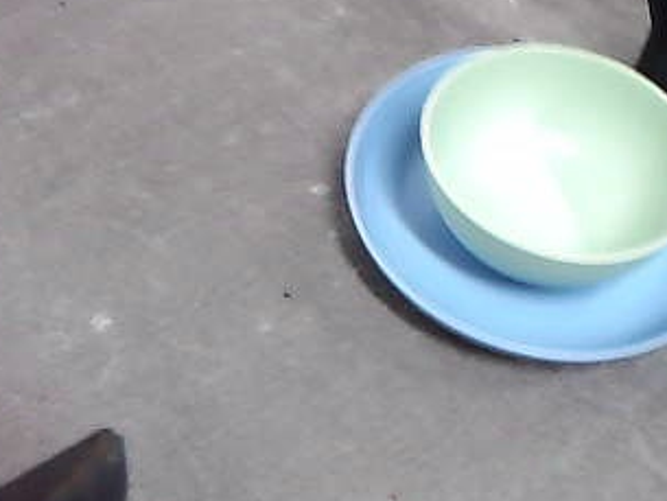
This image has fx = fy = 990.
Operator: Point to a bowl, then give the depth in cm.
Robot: (565, 160), 51.9 centimeters
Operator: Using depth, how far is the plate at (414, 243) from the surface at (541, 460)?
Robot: 12.2 centimeters
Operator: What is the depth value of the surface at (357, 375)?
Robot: 44.1 centimeters
